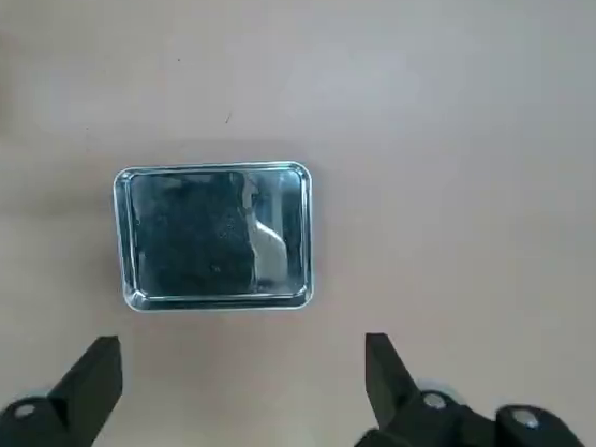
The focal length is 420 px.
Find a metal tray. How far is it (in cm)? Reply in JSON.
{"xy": [214, 237], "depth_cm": 57.6}
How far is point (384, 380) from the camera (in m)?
0.119
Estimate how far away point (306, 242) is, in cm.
57.5
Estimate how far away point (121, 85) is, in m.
0.555
